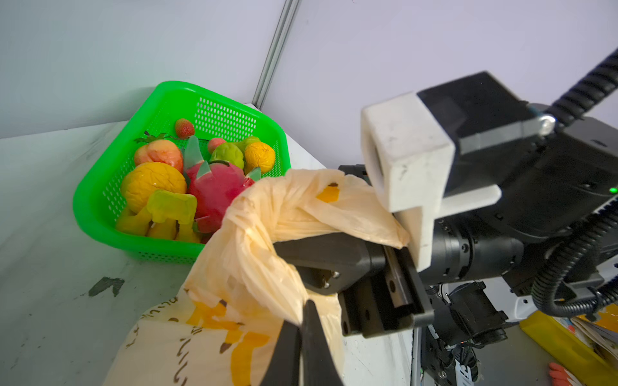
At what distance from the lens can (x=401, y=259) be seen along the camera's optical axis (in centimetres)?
12.6

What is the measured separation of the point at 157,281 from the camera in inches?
11.53

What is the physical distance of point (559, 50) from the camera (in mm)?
454

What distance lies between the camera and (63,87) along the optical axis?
355mm

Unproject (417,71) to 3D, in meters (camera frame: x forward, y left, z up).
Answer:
(0.575, -0.301, 0.293)

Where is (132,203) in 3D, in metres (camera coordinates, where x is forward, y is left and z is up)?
(0.249, 0.196, -0.014)

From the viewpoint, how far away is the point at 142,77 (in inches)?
17.49

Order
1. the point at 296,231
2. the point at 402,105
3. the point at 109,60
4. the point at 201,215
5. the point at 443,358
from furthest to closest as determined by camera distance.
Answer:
the point at 443,358
the point at 109,60
the point at 201,215
the point at 296,231
the point at 402,105

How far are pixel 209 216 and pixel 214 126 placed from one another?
1.018 feet

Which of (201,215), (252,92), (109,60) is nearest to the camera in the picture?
(201,215)

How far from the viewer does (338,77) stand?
0.668 m

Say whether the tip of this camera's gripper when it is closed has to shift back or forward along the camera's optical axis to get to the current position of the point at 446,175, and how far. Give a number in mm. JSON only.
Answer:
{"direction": "back", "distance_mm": 21}

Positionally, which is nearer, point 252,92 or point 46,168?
point 46,168

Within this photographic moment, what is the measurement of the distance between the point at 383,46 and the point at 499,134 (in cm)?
64.8

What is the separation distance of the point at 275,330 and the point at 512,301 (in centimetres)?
44.4

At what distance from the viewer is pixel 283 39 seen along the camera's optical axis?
0.687 m

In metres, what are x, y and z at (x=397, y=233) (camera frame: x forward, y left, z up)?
(0.118, -0.051, -0.022)

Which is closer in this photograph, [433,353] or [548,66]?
[433,353]

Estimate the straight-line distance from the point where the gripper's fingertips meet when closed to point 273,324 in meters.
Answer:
0.015

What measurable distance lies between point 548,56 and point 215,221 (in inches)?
28.62

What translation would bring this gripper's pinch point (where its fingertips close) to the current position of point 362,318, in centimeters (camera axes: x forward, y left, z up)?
(4.8, -3.9, -2.8)

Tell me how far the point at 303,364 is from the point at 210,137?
1.760ft

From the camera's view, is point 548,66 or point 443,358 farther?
point 548,66

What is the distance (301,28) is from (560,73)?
63.3 centimetres

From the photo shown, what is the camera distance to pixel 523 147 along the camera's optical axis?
2.70 inches

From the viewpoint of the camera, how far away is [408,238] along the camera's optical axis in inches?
4.54

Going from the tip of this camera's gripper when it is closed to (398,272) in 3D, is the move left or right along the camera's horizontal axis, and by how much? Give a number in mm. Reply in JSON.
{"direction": "right", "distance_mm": 55}
